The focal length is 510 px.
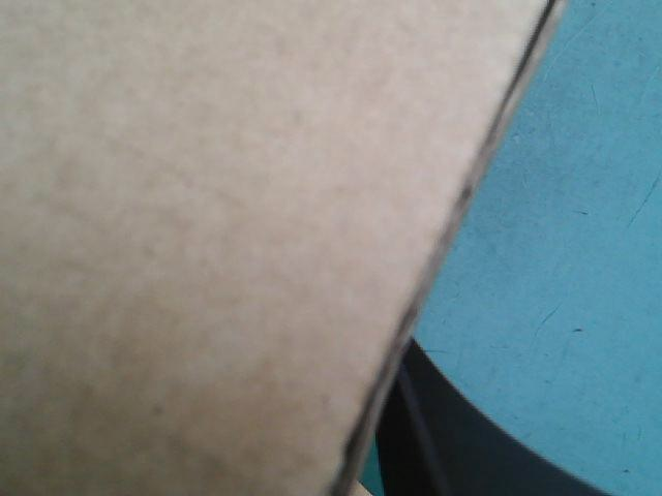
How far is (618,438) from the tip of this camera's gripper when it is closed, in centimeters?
15.8

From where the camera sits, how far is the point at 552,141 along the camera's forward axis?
25.0cm

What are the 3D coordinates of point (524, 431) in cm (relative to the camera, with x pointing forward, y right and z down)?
(21.5, 8.1, 8.7)

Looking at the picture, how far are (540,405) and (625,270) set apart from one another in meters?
0.072

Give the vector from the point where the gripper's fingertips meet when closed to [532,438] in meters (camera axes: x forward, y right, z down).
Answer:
(0.092, 0.083, 0.057)

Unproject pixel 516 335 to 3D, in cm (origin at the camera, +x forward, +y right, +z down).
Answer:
(22.6, 8.2, 4.9)

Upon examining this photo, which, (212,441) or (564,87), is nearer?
(212,441)

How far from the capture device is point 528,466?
67mm

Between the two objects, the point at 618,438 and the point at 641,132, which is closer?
the point at 618,438

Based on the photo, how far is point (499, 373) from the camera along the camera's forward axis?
8.73 inches

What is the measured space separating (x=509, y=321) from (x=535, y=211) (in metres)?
0.054

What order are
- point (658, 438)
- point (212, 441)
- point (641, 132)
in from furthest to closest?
1. point (641, 132)
2. point (658, 438)
3. point (212, 441)

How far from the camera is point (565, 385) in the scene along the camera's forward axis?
219 mm

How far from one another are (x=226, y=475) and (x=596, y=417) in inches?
8.16

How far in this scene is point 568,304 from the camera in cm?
22.8

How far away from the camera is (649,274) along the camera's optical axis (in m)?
0.230

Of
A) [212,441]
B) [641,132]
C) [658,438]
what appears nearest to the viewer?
[212,441]

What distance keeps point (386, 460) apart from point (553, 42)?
0.239m

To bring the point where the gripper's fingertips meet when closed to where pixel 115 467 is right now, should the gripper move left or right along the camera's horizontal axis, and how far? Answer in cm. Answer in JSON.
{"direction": "left", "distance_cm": 2.4}

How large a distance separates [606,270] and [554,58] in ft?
0.361

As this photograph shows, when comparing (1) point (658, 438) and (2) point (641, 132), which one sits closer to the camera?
(1) point (658, 438)

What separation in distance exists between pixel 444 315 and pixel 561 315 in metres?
0.051

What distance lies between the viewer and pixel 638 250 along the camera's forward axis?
0.233 metres

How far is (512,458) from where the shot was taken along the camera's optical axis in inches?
2.71

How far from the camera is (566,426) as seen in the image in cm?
21.5

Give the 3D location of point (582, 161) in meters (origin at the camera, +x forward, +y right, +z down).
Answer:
(0.246, 0.121, -0.030)

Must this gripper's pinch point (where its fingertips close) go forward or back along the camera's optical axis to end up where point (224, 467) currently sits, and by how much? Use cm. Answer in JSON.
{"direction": "back", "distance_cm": 6.6}
